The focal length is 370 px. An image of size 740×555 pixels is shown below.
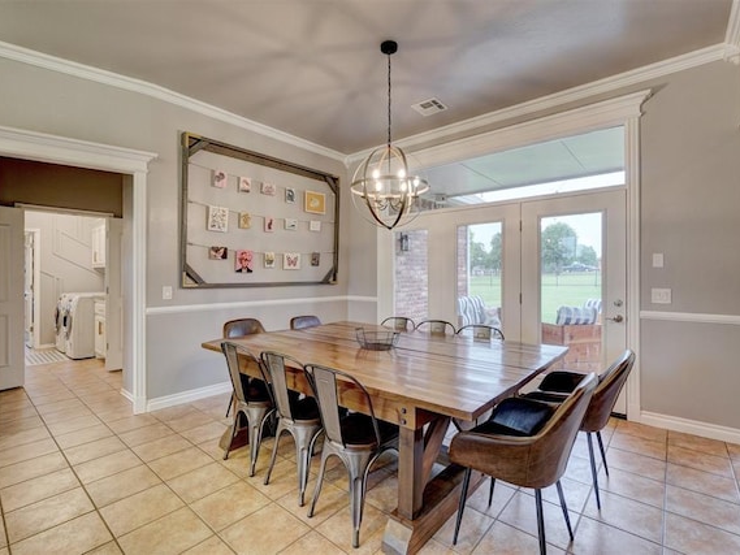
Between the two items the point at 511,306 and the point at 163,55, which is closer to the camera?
the point at 163,55

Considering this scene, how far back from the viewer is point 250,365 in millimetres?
2464

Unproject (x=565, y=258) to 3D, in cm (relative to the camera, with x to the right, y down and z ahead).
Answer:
(187, -19, 353)

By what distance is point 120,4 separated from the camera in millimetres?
2353

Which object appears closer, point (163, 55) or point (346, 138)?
point (163, 55)

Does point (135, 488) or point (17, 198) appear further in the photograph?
point (17, 198)

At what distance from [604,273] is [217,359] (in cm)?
389

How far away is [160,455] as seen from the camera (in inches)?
101

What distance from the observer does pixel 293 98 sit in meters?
3.57

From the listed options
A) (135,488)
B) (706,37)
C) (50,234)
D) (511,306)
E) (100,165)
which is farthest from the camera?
(50,234)

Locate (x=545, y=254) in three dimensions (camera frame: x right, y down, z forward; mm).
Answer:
(1732, -231, 3632)

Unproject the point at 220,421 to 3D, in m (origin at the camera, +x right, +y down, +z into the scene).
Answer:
(-1.29, 1.25, 3.18)

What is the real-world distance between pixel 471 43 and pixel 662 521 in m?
3.17

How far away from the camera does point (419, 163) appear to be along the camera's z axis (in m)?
4.59

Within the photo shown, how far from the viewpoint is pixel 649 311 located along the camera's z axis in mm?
3074

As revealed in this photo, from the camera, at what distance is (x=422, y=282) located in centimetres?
464

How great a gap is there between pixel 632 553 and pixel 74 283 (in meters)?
8.02

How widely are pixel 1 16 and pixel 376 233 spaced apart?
378 cm

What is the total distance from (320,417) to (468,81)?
3005 mm

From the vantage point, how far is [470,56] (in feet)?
9.38

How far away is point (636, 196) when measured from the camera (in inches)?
122

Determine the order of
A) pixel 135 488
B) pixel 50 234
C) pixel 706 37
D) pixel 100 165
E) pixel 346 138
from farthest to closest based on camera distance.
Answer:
pixel 50 234, pixel 346 138, pixel 100 165, pixel 706 37, pixel 135 488

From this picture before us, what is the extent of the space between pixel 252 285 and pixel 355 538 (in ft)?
9.93
